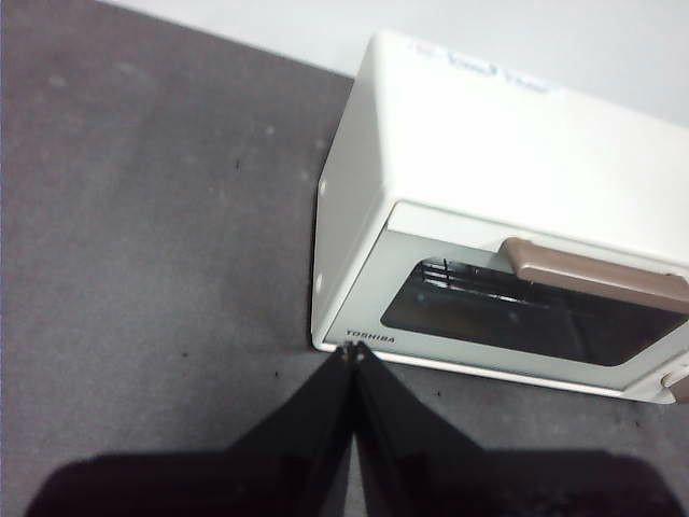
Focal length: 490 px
- Straight-line distance, the spot at x=177, y=135 to the table at pixel x=151, y=215?
- approx. 12.5 centimeters
- Guess how far the table at pixel x=151, y=215 is from the lens.
- approx. 45.1 centimeters
- What is the true 3D distance from the spot at x=308, y=279 to the spot at x=404, y=173?
- approx. 21.4 centimeters
- Which of the spot at x=177, y=135 and the spot at x=285, y=409 is at the greater distance from the camera?
- the spot at x=177, y=135
- How far does the spot at x=404, y=173 lie from the point of view of this shot?
- approx. 27.2 centimeters
